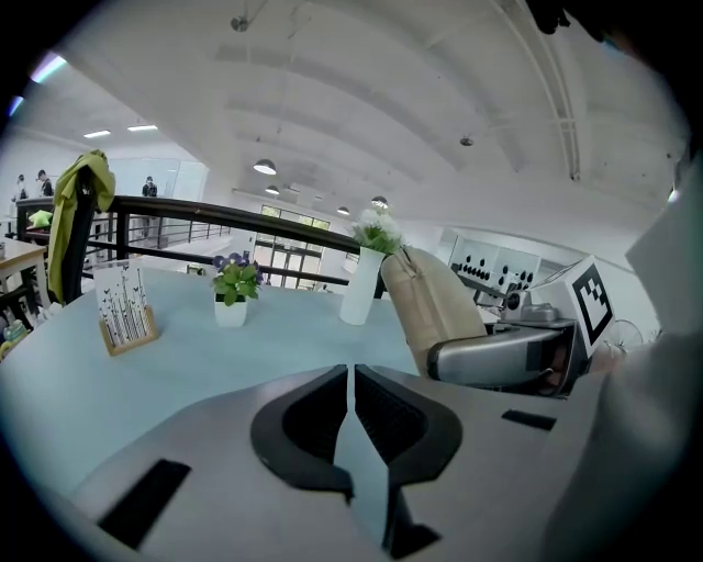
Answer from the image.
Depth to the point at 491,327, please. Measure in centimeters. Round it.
14 cm.

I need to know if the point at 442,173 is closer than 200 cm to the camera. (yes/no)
No.

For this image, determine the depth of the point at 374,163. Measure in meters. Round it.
3.90 m.

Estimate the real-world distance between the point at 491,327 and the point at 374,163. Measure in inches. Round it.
198 in.

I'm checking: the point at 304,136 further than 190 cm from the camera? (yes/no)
Yes.

